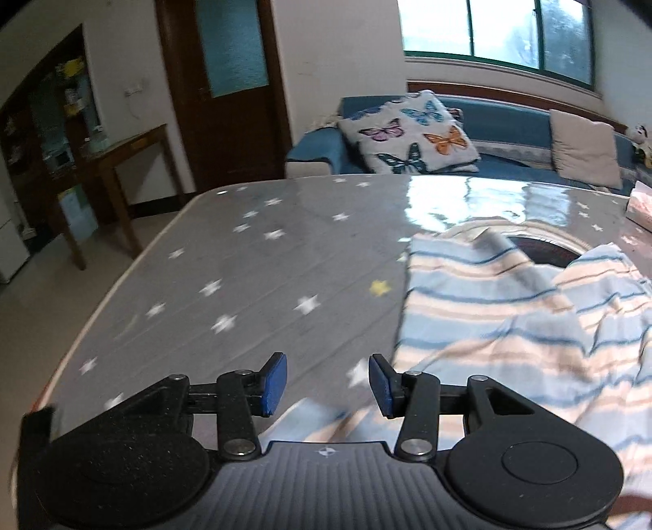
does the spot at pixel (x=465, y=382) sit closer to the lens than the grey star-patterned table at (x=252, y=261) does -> Yep
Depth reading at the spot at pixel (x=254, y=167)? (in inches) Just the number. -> 87
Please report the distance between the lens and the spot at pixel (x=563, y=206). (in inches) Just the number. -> 17
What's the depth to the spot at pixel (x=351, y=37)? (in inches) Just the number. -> 55
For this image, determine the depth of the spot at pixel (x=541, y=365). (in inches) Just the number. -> 8
